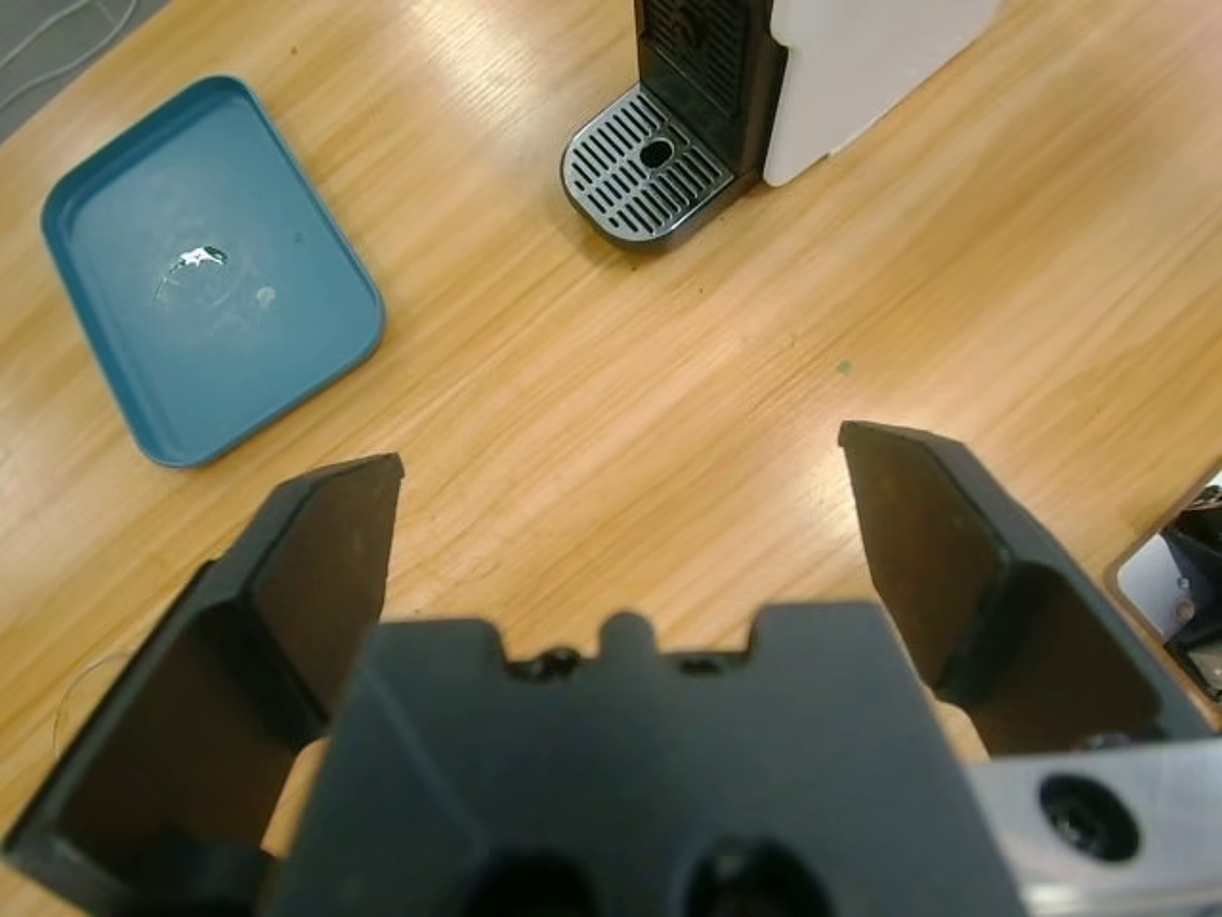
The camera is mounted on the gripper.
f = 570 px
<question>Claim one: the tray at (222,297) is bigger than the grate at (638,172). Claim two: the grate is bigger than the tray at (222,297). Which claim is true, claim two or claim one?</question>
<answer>claim one</answer>
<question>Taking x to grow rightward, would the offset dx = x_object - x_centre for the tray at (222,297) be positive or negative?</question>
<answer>negative</answer>
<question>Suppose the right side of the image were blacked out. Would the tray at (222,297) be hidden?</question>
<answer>no</answer>
